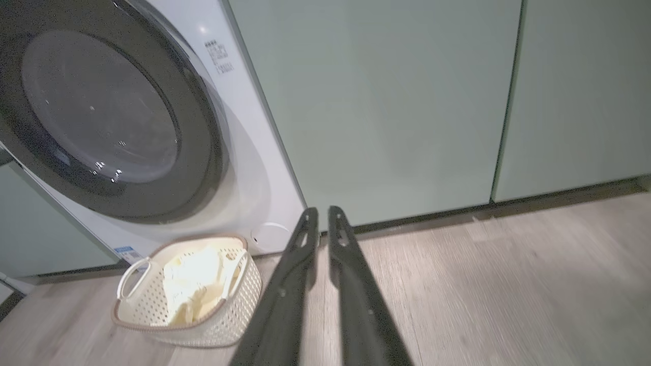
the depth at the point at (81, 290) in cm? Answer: 83.2 centimeters
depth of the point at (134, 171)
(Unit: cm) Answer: 55.0 centimeters
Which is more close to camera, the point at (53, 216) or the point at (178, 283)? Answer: The point at (178, 283)
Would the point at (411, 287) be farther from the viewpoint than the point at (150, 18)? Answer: Yes
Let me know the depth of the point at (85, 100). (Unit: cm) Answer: 45.3 centimeters
